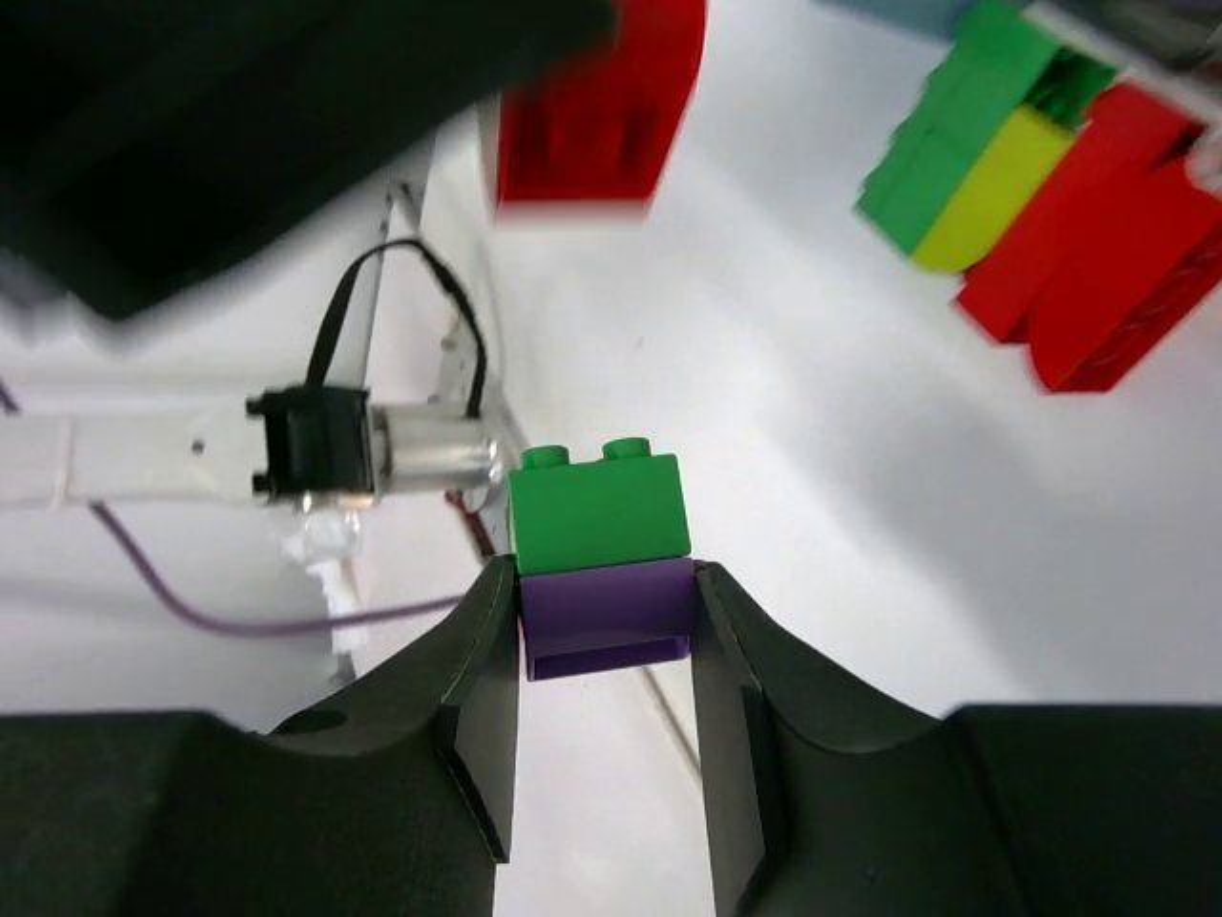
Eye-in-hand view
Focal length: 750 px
From one end to the other, the green lego near (613, 511) is roughly 0.03m.
The estimated width of the green lego near (613, 511) is 0.02m.
The scene depth at the purple lego near (600, 619) is 0.13m.
